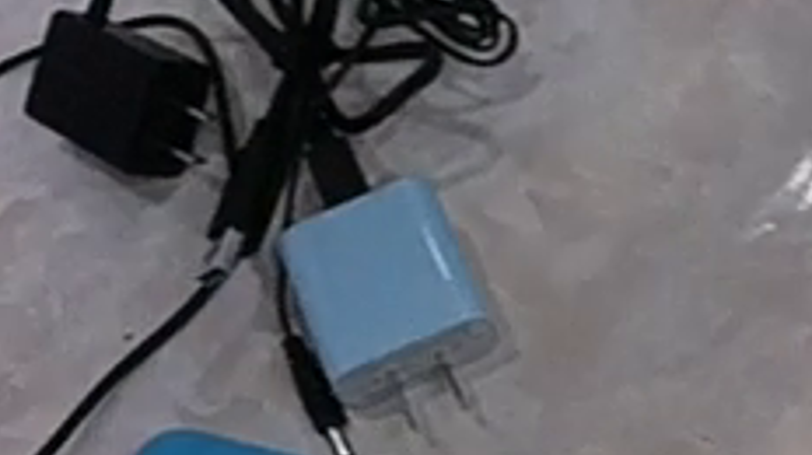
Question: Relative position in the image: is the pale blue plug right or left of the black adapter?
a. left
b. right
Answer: b. right

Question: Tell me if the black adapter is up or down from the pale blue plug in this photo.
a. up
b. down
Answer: a. up

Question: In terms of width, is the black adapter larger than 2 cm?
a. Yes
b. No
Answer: a. Yes

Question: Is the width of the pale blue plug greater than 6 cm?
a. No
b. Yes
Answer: a. No

